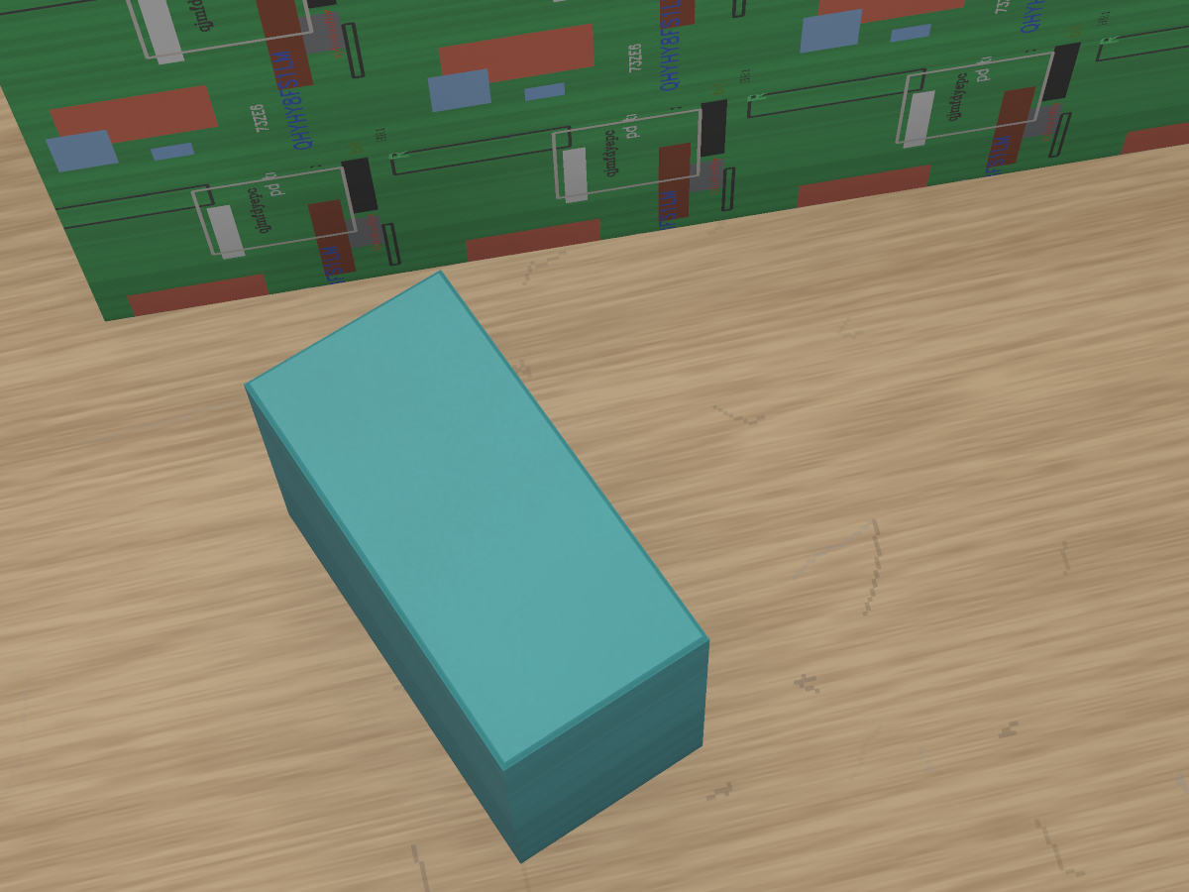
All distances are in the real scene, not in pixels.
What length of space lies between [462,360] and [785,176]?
0.290 ft

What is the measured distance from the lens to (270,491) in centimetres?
42.4

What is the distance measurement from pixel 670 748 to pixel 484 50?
116 mm

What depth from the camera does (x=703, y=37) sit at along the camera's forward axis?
1.275 feet

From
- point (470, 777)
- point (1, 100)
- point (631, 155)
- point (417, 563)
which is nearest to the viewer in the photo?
point (417, 563)

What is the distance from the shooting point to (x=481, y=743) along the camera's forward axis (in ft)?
1.16

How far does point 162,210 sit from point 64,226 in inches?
0.65

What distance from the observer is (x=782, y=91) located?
1.337 feet

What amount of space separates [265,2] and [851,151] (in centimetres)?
11.9

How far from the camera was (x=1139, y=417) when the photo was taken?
0.43 metres

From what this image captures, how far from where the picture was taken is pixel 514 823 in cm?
37.3

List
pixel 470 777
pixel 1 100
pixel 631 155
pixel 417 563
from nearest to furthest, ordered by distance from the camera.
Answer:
pixel 417 563 < pixel 470 777 < pixel 631 155 < pixel 1 100

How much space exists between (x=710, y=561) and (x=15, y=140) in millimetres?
156

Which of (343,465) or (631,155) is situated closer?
(343,465)

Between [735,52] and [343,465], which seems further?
[735,52]

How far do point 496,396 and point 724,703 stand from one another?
0.07m

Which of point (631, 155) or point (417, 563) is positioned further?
point (631, 155)

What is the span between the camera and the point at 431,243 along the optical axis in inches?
17.04

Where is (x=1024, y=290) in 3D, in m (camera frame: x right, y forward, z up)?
(0.078, 0.438, 0.028)

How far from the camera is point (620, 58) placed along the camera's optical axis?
39.0cm

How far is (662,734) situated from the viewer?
382mm

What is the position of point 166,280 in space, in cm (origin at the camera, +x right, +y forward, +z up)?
(-7.6, 42.9, 2.9)

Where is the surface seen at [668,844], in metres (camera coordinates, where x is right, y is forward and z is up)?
(0.012, 0.396, -0.066)
